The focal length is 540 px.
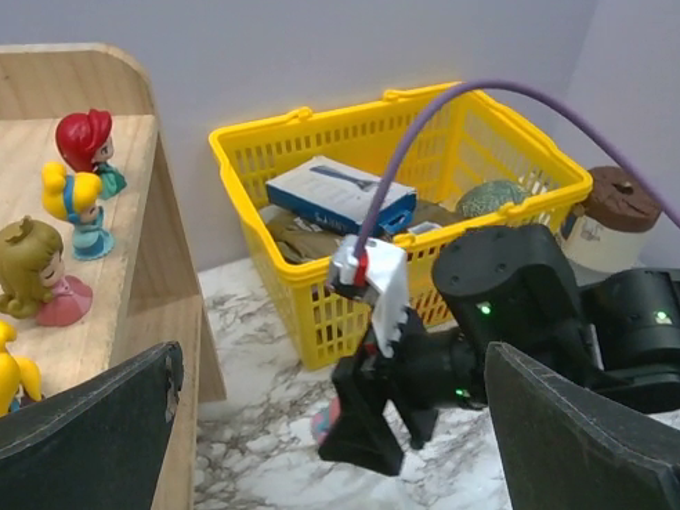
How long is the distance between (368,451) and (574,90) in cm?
90.4

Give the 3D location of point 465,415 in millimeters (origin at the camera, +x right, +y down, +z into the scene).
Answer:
(171, 219, 724)

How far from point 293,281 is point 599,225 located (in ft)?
1.42

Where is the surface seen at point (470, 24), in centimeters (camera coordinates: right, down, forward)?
(20.7, -36.5, 87.0)

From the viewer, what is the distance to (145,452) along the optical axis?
4.89 inches

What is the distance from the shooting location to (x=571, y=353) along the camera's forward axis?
1.008 feet

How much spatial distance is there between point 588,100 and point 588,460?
42.47 inches

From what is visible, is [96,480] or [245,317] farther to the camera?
[245,317]

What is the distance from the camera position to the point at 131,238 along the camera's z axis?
0.34 m

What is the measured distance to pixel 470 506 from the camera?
633 mm

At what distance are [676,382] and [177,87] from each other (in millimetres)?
668

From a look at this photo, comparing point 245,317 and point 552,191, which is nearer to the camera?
point 552,191

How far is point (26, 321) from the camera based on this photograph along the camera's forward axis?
28.7cm

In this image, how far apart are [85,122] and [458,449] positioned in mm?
573

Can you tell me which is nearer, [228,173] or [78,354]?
[78,354]

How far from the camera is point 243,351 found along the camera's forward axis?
31.40 inches

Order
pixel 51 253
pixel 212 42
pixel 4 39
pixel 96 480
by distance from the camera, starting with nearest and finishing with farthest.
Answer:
pixel 96 480 → pixel 51 253 → pixel 4 39 → pixel 212 42

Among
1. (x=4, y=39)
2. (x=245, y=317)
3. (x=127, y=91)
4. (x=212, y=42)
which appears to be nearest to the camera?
(x=127, y=91)

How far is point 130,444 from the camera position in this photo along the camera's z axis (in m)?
0.12

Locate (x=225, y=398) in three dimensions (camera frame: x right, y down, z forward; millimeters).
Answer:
(-157, 198, 738)

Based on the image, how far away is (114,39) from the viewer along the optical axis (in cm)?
66.7

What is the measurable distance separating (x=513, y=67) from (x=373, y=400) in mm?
786

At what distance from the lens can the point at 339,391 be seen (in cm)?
36.8
